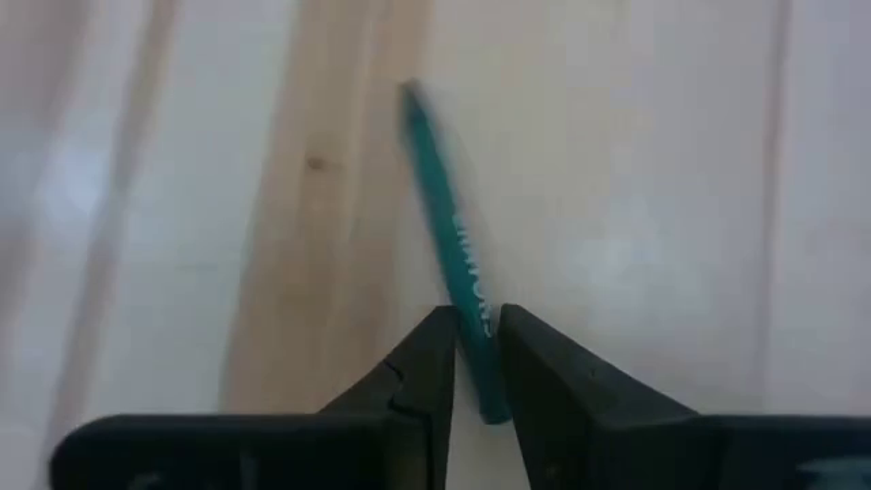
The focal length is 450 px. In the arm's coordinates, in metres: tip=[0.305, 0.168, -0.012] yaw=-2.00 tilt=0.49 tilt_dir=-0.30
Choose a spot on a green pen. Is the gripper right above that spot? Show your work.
Green pen: pixel (449, 245)
Going straight down, the gripper lands at: (479, 324)
Offset right in the picture ≈ -0.007 m
Offset up in the picture ≈ 0.019 m
Picture right, in the arm's axes = (cos(yaw), sin(yaw)) = (cos(-2.00), sin(-2.00)) = (-0.416, -0.909)
Picture up, in the arm's axes = (-sin(yaw), cos(yaw)) = (0.909, -0.416)
Move = offset right * picture right + offset up * picture up = -0.007 * (-0.416, -0.909) + 0.019 * (0.909, -0.416) = (0.020, -0.002) m
Goal = tip + move = (0.305, 0.168) + (0.020, -0.002) = (0.325, 0.166) m
Length of the move = sqrt(0.020^2 + (-0.002)^2) = 0.02010 m
Lined up (within 0.02 m)? 0.02010 >= 0.02, so no
